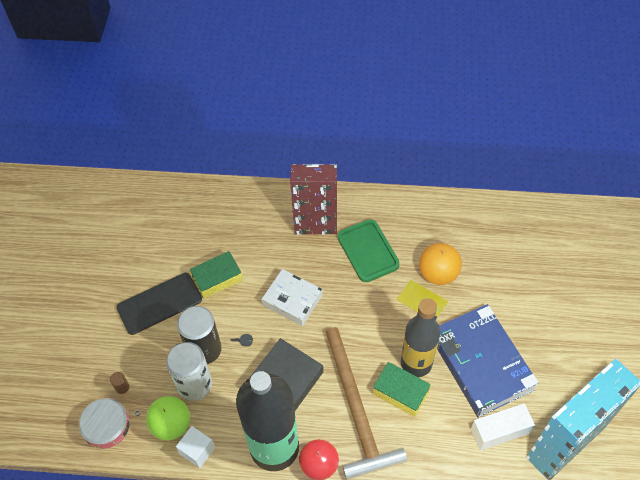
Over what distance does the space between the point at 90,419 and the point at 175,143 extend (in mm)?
1600

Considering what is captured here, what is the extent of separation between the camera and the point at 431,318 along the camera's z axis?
136.9 centimetres

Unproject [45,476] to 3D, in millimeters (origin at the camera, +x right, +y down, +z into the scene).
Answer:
(-767, 661, 2325)

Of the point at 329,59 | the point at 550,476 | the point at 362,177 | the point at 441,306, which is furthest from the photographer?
the point at 329,59

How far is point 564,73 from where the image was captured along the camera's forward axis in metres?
3.064

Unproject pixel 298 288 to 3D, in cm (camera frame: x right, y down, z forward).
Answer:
(-4.2, 9.4, 160.9)

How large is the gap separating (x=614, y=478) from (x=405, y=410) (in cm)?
37.5

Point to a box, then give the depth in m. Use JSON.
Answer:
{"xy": [292, 297], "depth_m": 1.599}

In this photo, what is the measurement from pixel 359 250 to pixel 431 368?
28.7 cm

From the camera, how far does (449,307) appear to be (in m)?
1.615

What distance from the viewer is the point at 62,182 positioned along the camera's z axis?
5.865 feet

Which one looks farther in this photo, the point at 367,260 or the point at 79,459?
the point at 367,260

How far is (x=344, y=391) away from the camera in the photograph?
151.5 cm

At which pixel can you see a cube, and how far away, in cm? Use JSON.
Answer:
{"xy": [195, 447], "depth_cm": 143.4}

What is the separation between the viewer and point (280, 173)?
2.853 meters

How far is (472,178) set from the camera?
2.827 meters

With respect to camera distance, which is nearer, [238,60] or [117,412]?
[117,412]

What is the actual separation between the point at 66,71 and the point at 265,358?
1.992 meters

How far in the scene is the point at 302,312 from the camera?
1582 millimetres
